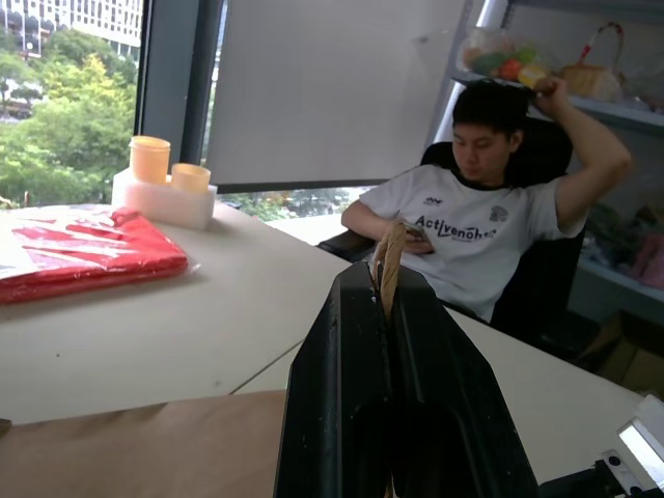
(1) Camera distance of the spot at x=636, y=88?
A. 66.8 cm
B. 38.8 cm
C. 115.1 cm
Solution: C. 115.1 cm
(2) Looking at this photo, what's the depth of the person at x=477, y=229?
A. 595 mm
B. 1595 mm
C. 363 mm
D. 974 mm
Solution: D. 974 mm
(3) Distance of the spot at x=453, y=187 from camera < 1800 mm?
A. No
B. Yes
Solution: B. Yes
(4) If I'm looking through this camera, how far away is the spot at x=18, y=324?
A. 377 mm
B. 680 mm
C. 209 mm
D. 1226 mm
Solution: A. 377 mm
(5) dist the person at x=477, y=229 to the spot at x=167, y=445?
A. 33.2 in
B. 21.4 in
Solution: A. 33.2 in
